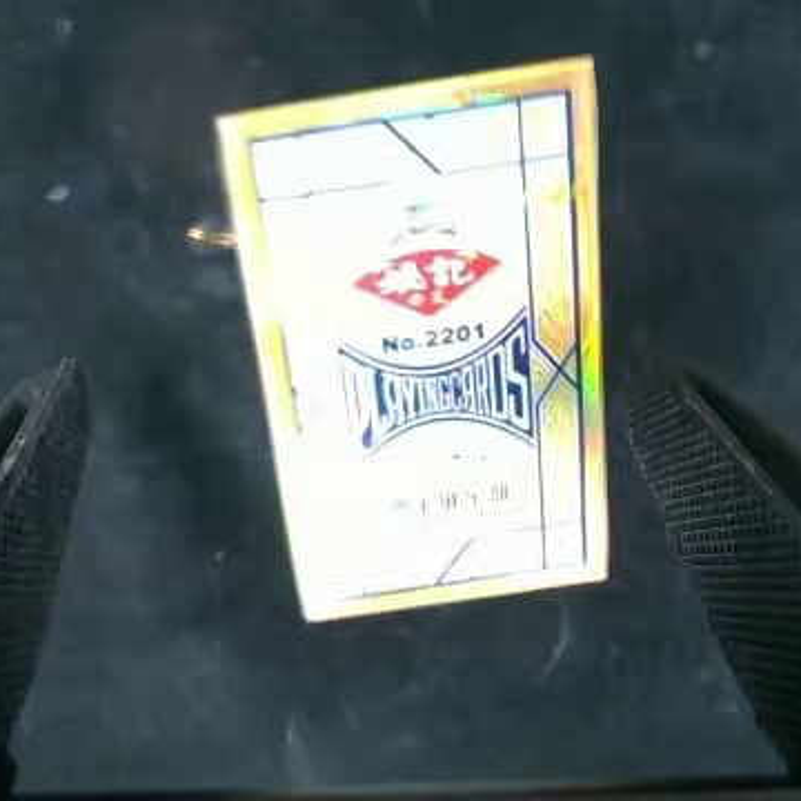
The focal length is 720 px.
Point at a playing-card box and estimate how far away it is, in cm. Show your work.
Pixel: (426, 334)
Edge pixels: (402, 84), (484, 596)
Size in pixels = √((484 − 402)² + (596 − 84)²) = 519 px
Actual size ≈ 9.6 cm
Depth = focal length × actual size / size in pixels = 720 × 9.6 / 519 = 13.3 cm
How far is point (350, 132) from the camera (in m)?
0.12
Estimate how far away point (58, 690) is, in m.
0.17
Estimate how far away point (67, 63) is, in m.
0.13
